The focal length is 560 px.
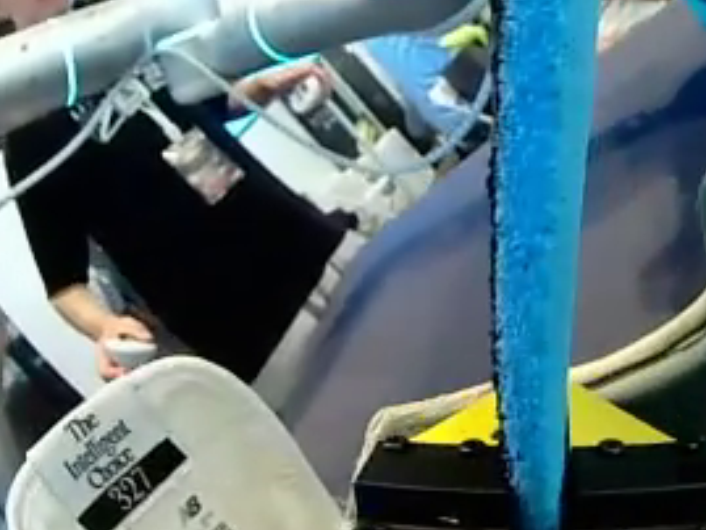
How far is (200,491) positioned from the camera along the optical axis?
139mm

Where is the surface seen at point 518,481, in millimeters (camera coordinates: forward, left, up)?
(79, -23, -34)

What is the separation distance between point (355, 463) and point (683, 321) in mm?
335

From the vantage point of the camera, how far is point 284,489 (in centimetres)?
14.3

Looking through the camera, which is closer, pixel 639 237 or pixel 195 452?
pixel 195 452

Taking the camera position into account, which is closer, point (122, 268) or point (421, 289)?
point (421, 289)

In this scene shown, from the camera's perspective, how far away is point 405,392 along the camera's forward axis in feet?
1.381

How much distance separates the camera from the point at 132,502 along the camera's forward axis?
13.1 cm

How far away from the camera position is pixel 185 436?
13.8cm

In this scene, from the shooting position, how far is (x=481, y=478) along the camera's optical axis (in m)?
0.081

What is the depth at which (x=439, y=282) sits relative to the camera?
0.544 metres

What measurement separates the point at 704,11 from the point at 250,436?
20.04 inches

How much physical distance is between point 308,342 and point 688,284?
0.639m

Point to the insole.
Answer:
(531, 40)

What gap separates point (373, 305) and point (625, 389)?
56.5cm

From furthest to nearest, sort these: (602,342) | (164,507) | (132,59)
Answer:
(132,59) → (602,342) → (164,507)

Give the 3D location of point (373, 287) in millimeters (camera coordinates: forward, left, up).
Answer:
(734, -27, -29)

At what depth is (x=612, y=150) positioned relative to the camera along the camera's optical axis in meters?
0.422
